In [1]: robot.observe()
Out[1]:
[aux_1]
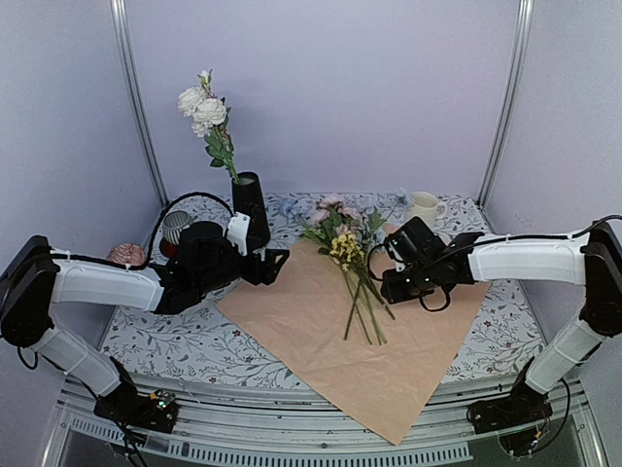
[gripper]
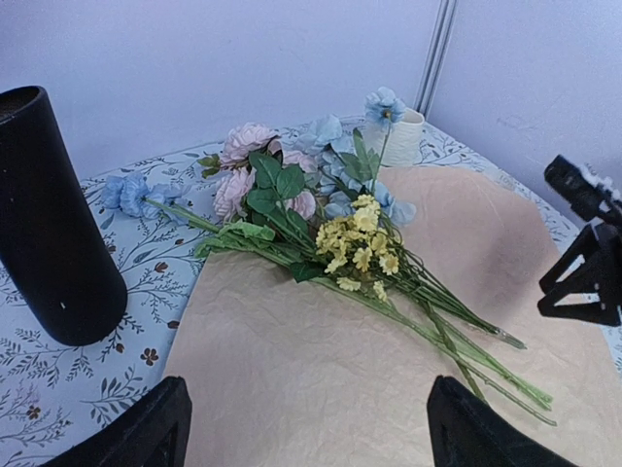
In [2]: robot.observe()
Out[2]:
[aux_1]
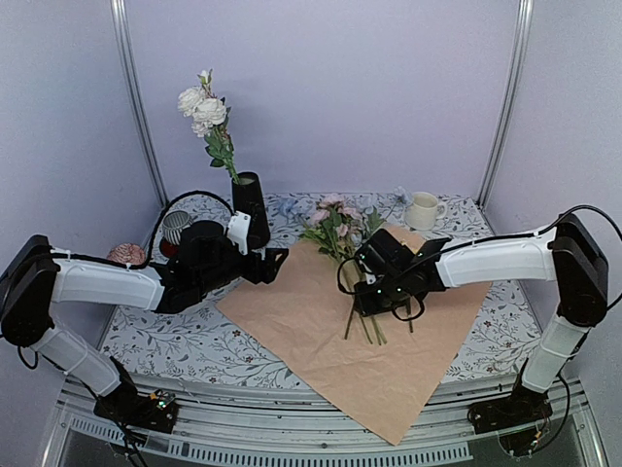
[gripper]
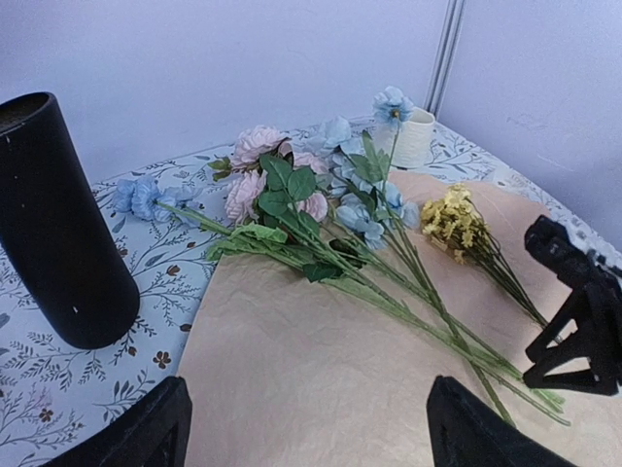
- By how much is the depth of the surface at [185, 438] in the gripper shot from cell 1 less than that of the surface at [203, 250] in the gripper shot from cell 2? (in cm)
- 27.5 centimetres.
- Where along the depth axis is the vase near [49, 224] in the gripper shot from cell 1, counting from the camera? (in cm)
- Around 17.3 centimetres.
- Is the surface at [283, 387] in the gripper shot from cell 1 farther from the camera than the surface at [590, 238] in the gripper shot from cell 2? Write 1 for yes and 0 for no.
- 0
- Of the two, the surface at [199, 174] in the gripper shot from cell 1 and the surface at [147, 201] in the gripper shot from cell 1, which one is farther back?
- The surface at [199, 174] in the gripper shot from cell 1.
